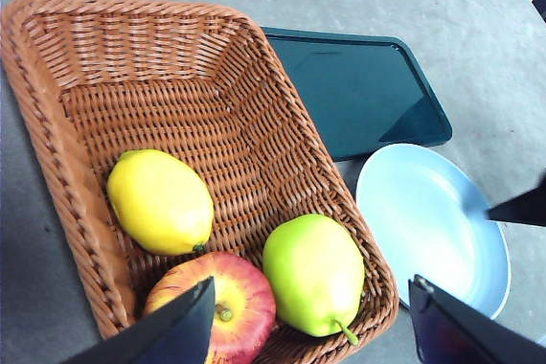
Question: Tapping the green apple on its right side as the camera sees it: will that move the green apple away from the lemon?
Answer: No

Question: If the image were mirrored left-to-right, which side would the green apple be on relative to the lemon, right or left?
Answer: Left

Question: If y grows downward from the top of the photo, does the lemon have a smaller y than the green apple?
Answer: Yes

